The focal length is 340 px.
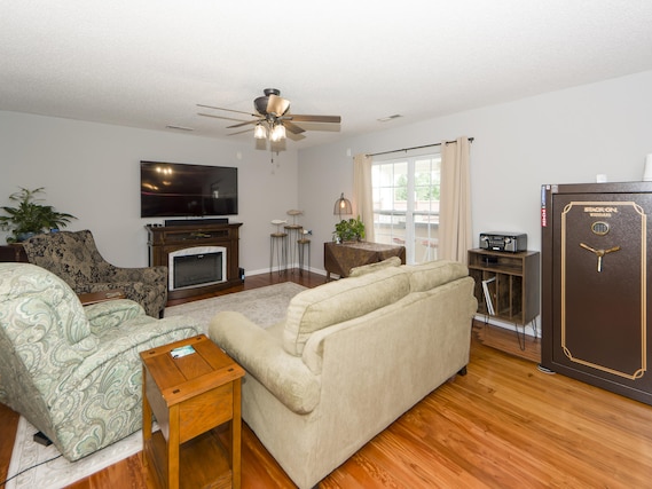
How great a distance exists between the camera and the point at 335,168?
585 cm

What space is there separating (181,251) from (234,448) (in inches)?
157

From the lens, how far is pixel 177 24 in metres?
2.10

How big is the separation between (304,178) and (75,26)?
4.55 metres

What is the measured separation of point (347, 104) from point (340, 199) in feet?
6.51

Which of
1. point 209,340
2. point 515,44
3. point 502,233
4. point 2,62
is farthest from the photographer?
point 502,233

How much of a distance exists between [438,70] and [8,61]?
3.29 meters

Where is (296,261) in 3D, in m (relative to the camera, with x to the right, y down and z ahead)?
(-0.59, 0.34, 6.89)

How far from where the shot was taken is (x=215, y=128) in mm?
4894

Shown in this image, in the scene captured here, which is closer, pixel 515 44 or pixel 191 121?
pixel 515 44

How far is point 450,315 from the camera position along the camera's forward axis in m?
2.32

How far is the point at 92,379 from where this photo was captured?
1.75 metres

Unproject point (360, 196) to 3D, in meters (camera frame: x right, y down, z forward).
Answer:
(0.54, -0.75, 5.28)

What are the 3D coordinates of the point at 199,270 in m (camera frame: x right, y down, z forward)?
(-1.93, 0.40, 5.34)

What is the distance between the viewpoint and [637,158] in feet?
9.03

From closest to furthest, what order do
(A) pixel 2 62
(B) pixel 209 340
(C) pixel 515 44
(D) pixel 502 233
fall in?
(B) pixel 209 340
(C) pixel 515 44
(A) pixel 2 62
(D) pixel 502 233

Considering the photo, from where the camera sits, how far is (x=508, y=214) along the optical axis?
3609mm

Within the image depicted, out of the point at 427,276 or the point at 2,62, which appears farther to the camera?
the point at 2,62

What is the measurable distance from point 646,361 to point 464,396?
4.03 feet

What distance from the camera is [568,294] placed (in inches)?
101

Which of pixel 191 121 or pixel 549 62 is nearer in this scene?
pixel 549 62

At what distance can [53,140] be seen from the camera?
4385 millimetres

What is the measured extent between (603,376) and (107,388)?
3225mm
